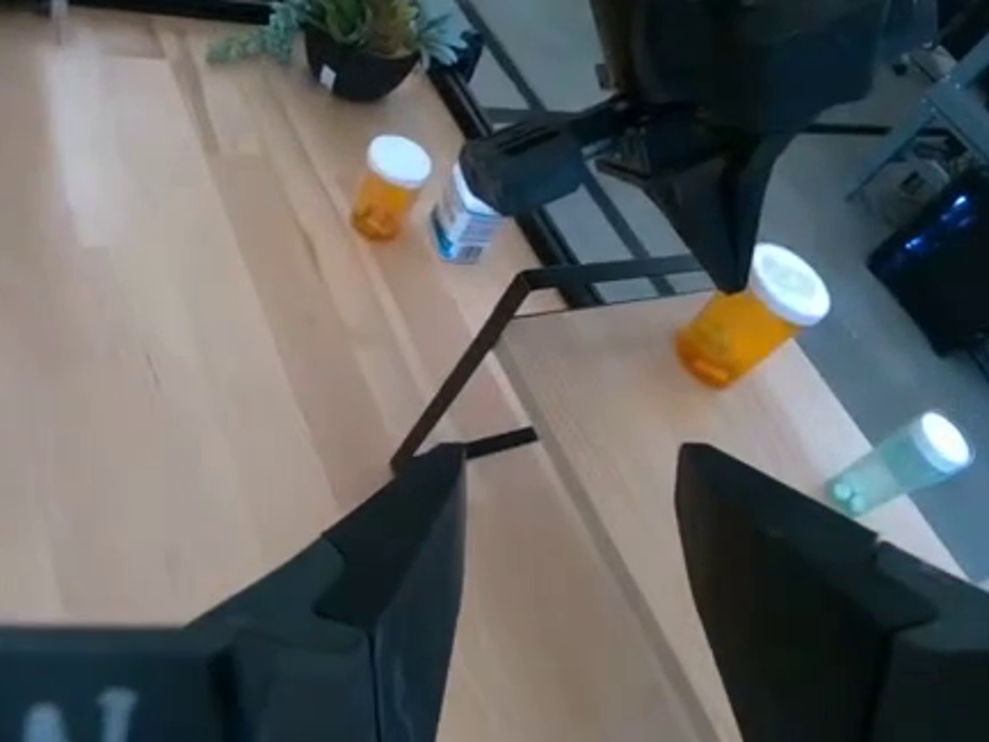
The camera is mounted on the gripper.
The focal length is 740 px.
From the camera's view, does the white cap at pixel x=791, y=288 add to the count of things on the gripper's right side?
yes
In the camera's view, shifting the gripper which way, right or left, would narrow the sideways gap to the white cap at pixel x=791, y=288?
right
Does a leftward nudge carry the orange bottle at pixel x=750, y=320 toward the centre or away from the centre of the image?
toward the centre
